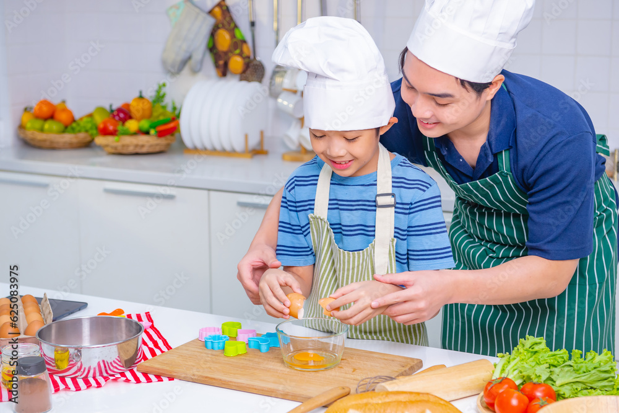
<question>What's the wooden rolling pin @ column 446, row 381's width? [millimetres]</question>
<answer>Close to 54 mm.</answer>
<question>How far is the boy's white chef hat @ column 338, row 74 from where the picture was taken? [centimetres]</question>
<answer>Its depth is about 197.7 cm.</answer>
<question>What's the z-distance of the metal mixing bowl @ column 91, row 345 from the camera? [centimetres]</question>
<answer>Close to 180.8 cm.</answer>
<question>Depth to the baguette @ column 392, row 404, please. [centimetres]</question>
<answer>Close to 159.1 cm.</answer>
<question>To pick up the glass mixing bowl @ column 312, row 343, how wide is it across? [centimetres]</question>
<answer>Around 11.8 cm across.</answer>
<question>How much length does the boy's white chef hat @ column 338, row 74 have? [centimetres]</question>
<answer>25.0 cm.</answer>
